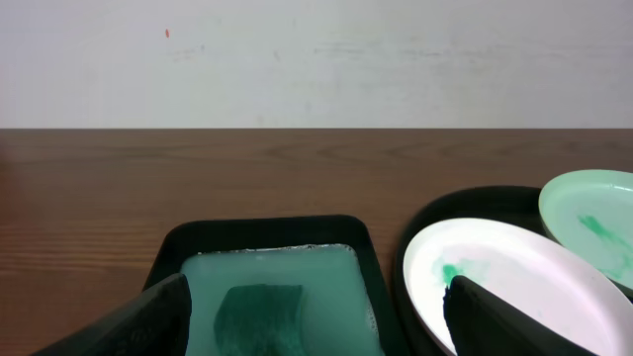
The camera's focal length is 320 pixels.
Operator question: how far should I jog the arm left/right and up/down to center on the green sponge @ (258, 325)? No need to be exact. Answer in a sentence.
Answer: Lining up the fingers on the green sponge @ (258, 325) means moving them 4 centimeters to the left and 13 centimeters down.
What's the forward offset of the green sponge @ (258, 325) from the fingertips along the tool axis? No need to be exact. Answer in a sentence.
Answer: In the pointing direction, the distance still to close between the jaws and the green sponge @ (258, 325) is 9 centimeters.
